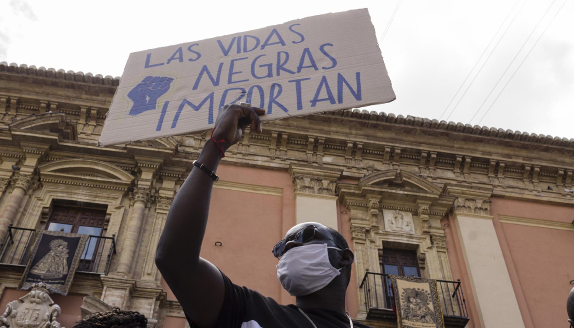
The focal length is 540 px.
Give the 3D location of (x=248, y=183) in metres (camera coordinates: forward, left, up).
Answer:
(10.85, 0.78, -0.39)

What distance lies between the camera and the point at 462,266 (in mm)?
10219

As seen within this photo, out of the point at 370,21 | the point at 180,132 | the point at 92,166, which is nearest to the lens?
the point at 180,132

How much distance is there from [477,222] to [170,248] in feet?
33.5

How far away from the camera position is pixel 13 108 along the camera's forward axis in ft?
36.5

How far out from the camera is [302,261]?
216 cm

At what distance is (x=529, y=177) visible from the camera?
40.2ft

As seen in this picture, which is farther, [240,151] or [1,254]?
[240,151]

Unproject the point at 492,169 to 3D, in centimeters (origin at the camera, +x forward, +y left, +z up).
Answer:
(1212, -464, -12)

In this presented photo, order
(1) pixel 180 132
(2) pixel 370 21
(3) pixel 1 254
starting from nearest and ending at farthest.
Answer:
1. (1) pixel 180 132
2. (2) pixel 370 21
3. (3) pixel 1 254

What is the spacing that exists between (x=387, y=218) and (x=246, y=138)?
3429 millimetres

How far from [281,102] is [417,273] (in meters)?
8.30

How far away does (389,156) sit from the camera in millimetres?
11836

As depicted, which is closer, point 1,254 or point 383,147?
point 1,254

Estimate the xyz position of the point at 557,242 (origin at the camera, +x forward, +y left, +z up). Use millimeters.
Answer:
(11094, -5580, -1616)

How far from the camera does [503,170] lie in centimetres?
1220

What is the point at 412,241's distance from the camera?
409 inches

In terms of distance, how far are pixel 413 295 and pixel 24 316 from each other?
6.04 meters

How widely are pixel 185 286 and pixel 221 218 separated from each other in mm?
8525

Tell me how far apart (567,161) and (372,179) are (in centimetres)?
506

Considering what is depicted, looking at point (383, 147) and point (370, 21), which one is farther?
point (383, 147)

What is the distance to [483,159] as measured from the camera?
39.7 ft

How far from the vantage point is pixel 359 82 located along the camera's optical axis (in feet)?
9.36
